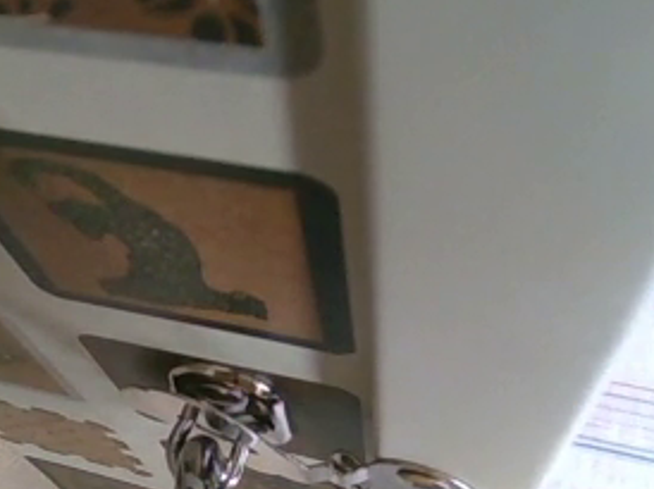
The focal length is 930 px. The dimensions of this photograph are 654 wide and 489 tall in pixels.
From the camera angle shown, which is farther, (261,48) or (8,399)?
(8,399)

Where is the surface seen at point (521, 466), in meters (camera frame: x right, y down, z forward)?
(0.018, 0.021, 0.089)

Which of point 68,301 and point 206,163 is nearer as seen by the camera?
point 206,163

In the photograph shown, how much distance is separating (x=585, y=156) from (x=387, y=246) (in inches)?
0.61

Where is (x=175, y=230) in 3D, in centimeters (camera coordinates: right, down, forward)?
(-1.1, -0.1, 6.7)

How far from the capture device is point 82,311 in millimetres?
86

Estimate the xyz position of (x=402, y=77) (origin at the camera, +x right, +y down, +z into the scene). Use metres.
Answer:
(0.004, -0.008, 0.048)

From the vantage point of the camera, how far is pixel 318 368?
8.1 centimetres

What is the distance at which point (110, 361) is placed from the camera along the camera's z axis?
9.7 cm

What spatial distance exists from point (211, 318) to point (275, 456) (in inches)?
1.35

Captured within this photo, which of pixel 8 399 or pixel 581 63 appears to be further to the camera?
pixel 8 399

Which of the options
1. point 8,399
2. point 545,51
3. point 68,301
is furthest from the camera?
point 8,399

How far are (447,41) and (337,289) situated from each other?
0.087 ft

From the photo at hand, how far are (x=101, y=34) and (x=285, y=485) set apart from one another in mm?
80

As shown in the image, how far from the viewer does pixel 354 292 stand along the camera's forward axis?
6.8 centimetres

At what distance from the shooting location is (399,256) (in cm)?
6.2

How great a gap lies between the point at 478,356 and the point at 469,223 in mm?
18

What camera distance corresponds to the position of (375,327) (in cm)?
7.2

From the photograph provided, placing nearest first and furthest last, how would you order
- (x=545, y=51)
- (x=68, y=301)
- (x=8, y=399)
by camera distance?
(x=545, y=51)
(x=68, y=301)
(x=8, y=399)

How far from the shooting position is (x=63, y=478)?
166 mm

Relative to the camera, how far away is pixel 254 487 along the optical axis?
0.12m

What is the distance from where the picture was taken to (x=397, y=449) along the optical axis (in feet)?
0.31
